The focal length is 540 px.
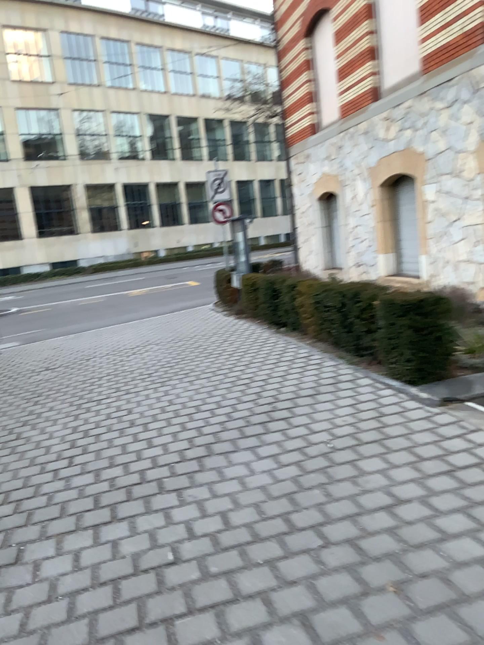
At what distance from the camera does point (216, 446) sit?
12.9ft

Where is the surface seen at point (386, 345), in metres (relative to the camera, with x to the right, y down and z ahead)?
(1.28, 0.26, 4.73)

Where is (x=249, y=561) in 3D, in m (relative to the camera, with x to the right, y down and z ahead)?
(0.04, 1.13, 2.45)

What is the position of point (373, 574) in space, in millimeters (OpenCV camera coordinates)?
(551, 1080, 2234)

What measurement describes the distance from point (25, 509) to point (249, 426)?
1.71 meters

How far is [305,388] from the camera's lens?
4988mm

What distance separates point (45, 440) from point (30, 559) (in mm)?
1798

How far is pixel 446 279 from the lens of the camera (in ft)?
16.1

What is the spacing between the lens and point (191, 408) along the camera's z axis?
15.8 feet

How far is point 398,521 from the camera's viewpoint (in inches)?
103

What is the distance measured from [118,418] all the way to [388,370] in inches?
97.3

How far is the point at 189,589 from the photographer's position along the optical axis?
231 cm

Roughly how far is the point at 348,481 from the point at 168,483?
3.67 feet

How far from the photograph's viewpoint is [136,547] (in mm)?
2729

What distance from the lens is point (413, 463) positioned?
3.22 metres

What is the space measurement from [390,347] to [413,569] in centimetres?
265

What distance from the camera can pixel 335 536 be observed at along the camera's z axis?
2561mm

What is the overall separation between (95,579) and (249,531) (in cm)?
76
